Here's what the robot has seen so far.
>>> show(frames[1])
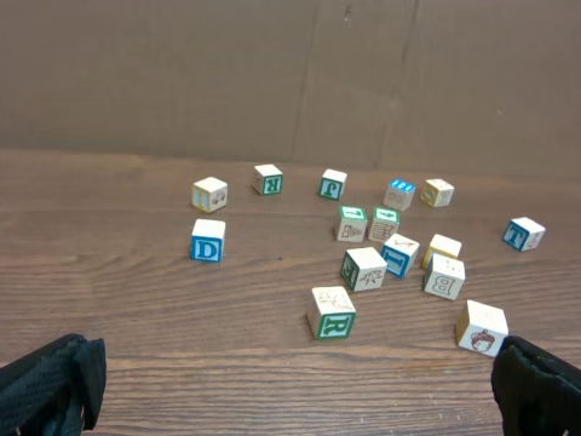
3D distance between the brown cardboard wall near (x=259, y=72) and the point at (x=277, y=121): 3.1 inches
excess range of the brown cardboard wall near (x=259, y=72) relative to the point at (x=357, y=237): 4.4 inches
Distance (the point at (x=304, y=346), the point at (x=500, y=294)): 9.0 inches
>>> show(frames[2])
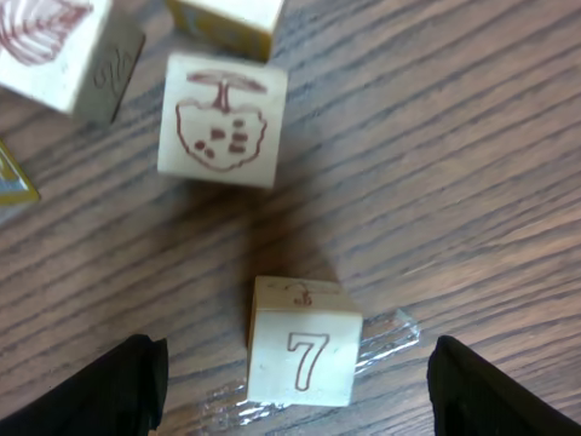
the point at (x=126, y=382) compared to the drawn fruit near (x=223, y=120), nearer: The point at (x=126, y=382)
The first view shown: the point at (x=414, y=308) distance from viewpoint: 14.7 inches
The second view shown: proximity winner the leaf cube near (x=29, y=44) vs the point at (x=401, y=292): The leaf cube near (x=29, y=44)
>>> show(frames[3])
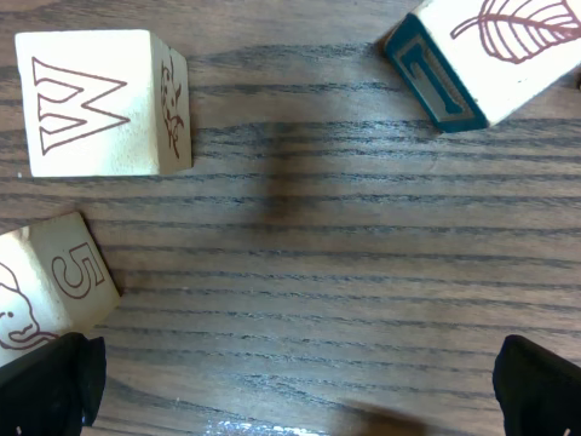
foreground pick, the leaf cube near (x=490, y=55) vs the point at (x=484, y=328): The leaf cube near (x=490, y=55)
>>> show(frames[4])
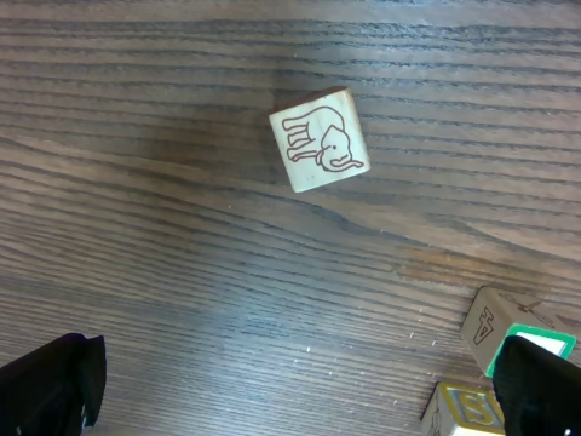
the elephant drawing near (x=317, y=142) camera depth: 5.5 inches
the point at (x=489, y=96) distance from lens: 6.4 inches
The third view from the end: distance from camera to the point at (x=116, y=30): 4.0 inches
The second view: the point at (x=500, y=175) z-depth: 5.5 inches
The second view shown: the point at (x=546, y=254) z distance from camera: 5.7 inches
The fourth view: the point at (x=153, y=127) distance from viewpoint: 6.6 inches
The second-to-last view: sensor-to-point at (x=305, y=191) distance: 4.5 inches
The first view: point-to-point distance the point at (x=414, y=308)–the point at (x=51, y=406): 13.4 inches
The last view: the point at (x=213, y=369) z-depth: 8.3 inches
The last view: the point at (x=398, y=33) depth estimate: 6.1 inches
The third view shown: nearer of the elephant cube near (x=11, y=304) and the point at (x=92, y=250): The elephant cube near (x=11, y=304)
